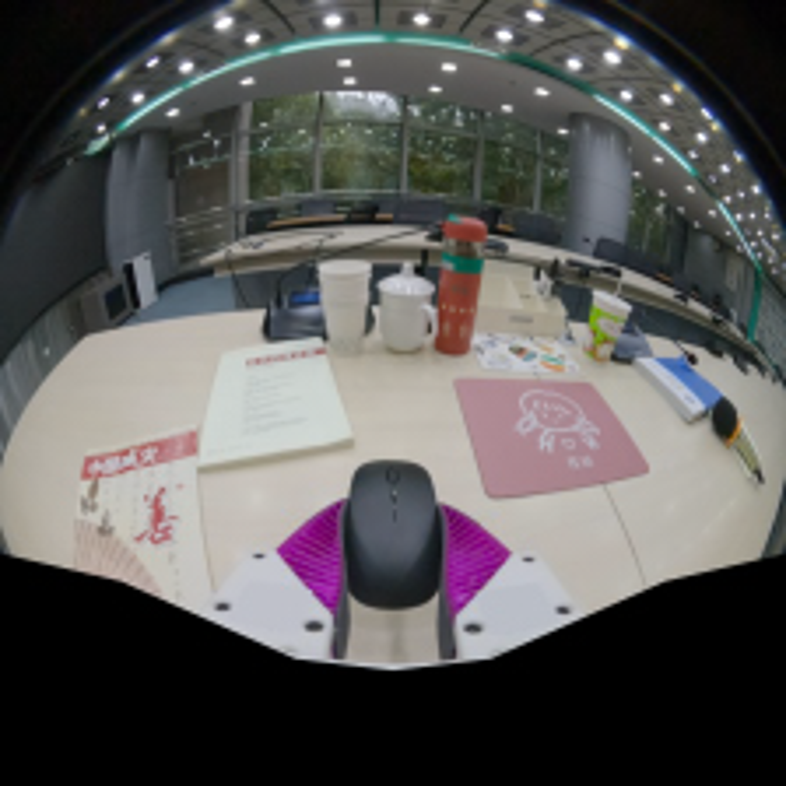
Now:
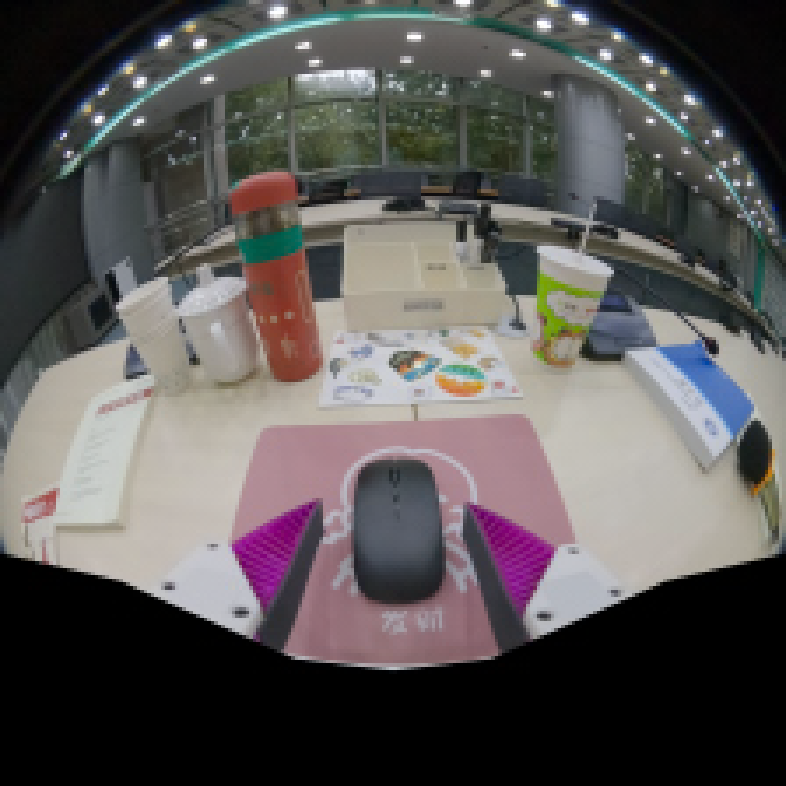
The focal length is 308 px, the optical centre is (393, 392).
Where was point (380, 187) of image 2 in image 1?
[410, 214]
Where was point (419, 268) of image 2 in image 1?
[516, 294]
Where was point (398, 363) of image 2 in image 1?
[515, 351]
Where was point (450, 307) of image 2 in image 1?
[536, 322]
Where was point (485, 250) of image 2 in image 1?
[553, 289]
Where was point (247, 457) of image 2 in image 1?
[452, 394]
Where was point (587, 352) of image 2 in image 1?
[613, 356]
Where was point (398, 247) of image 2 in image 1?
[499, 278]
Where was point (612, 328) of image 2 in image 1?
[624, 343]
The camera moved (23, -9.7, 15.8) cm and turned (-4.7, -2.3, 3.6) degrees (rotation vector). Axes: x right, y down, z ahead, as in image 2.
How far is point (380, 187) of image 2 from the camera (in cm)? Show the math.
Same point in image 1: (410, 214)
Lens distortion: too large to triangulate
Estimated depth ≈ 204.3 cm
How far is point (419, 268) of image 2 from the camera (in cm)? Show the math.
Same point in image 1: (516, 294)
Lens distortion: too large to triangulate
Estimated depth ≈ 40.7 cm
